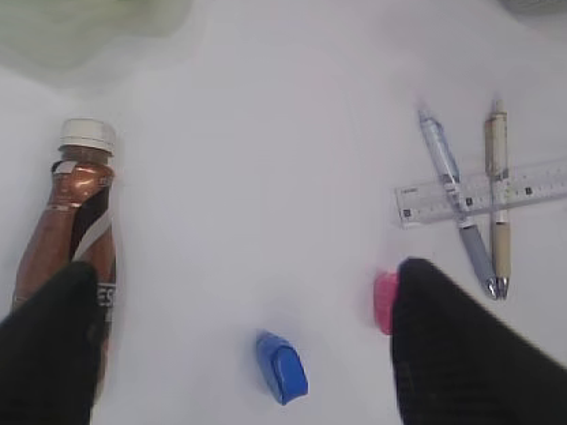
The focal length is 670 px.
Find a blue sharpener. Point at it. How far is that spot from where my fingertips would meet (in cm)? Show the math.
Where the fingertips would meet: at (247, 308), depth ≈ 12.0 cm
Blue sharpener: at (281, 364), depth ≈ 41.0 cm
Ahead = object depth - fingertip depth = 41.0 - 12.0 = 29.0 cm
Right of the fingertips ≈ 2.6 cm
Down from the fingertips ≈ 11.0 cm
Distance = √(ahead² + right² + down²) = √(29.0² + 2.6² + 11.0²) = 31.1 cm
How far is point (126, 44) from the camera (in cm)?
46.0
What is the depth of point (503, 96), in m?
0.520
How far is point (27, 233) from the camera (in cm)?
42.5
